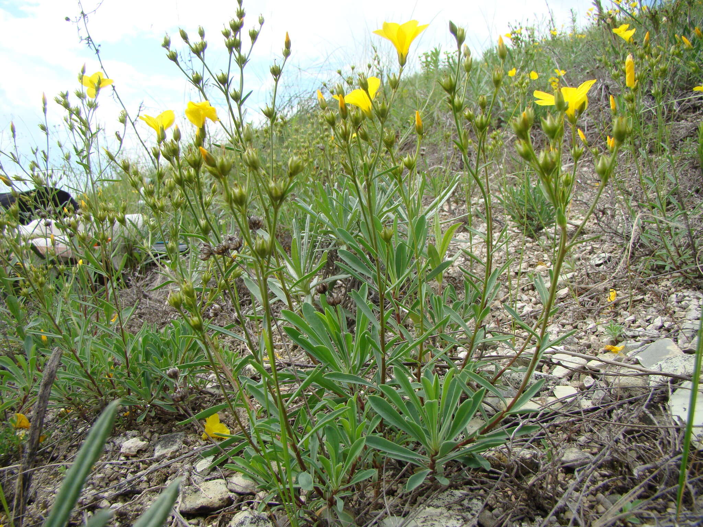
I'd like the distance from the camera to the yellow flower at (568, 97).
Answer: Maybe 11.3in.
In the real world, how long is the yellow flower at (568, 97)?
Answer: It comes to about 1.2in.
